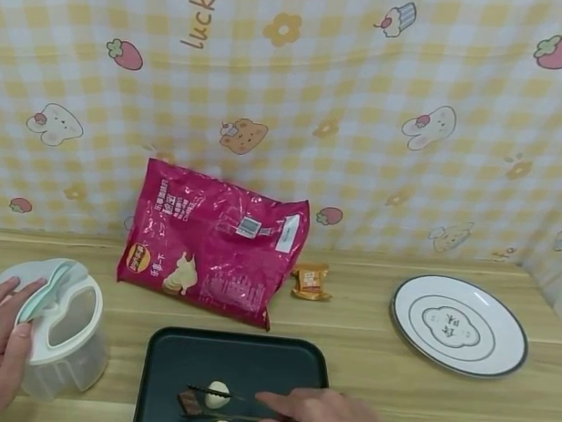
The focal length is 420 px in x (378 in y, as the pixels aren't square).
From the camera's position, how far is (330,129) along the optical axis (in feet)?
2.038

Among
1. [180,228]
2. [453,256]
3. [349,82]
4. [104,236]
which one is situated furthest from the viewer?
[453,256]

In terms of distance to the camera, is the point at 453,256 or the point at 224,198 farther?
the point at 453,256

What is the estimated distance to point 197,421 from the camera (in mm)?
496

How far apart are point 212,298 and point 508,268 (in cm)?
53.5

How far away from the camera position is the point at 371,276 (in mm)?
733

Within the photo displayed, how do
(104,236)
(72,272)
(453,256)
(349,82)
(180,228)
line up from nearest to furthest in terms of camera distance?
(72,272), (349,82), (180,228), (104,236), (453,256)

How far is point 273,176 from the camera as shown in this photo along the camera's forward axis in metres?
0.672

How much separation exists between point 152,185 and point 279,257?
0.225 m

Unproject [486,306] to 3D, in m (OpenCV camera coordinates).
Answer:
(0.304, 0.161, 0.731)

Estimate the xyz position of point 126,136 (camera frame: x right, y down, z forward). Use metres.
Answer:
(-0.216, -0.118, 0.571)

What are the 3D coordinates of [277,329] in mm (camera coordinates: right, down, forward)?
(-6, 191, 628)

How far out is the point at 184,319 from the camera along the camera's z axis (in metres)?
0.595

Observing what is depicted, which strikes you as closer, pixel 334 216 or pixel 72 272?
pixel 72 272

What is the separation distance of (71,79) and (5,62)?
0.256ft

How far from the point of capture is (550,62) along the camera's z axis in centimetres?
57.5

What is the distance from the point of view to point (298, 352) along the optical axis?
1.962 feet

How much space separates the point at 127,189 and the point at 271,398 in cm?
39.3

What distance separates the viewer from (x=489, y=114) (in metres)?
0.613

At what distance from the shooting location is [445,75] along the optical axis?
566mm

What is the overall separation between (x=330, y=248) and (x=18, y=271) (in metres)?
0.505

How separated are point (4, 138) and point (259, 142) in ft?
1.175
